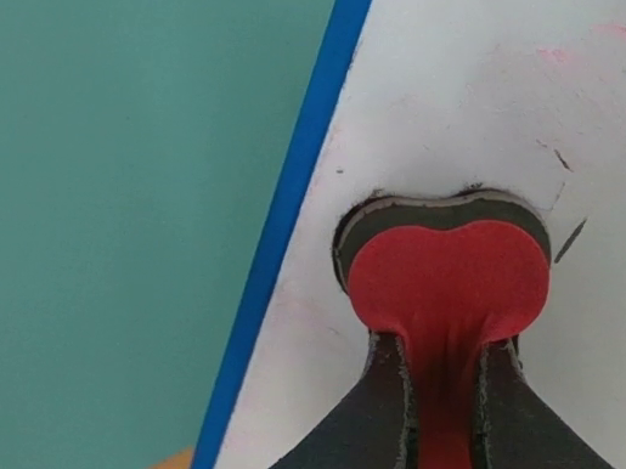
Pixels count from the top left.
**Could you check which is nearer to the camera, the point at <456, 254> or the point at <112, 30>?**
The point at <456, 254>.

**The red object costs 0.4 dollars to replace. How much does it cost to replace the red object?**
It costs 0.4 dollars to replace.

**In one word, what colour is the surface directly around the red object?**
White

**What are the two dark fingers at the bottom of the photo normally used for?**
Gripping and holding objects

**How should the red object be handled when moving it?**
Keep a steady, gentle grip on its narrow part and lift it slowly.

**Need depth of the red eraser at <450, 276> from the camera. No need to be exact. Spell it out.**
One hundred twenty-four millimetres.

